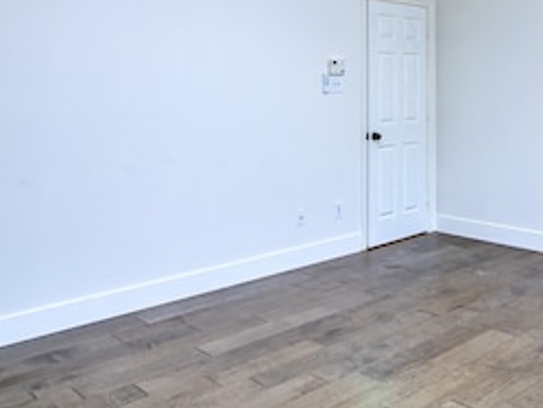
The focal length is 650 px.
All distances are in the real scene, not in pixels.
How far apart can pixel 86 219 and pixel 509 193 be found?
10.7ft

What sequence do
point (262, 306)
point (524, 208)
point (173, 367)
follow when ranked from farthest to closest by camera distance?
1. point (524, 208)
2. point (262, 306)
3. point (173, 367)

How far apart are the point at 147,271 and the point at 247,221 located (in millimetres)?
769

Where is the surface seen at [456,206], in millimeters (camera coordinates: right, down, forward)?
(1690, 29, 5796)

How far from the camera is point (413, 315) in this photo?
13.0ft

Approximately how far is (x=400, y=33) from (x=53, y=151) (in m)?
2.99

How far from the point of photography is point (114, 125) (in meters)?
4.13

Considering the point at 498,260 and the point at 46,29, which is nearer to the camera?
the point at 46,29

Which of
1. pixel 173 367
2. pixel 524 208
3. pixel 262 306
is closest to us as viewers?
pixel 173 367

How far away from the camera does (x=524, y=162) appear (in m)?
5.14

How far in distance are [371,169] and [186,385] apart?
2700 mm

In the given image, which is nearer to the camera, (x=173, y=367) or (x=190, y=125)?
(x=173, y=367)

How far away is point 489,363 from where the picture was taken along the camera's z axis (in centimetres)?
324

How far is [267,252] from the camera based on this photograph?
4934mm

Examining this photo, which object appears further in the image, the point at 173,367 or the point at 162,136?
the point at 162,136

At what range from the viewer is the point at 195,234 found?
4.56m

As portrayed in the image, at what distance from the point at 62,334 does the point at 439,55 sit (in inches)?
147

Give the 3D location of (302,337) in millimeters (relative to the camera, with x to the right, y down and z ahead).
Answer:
(195, 719, 3775)

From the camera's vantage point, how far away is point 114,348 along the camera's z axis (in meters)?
3.83

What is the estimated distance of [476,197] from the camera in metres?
5.61

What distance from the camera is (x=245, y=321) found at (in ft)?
13.3

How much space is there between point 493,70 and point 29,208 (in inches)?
142

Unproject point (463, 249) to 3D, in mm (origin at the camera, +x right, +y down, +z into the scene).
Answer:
(1601, 387, 5331)
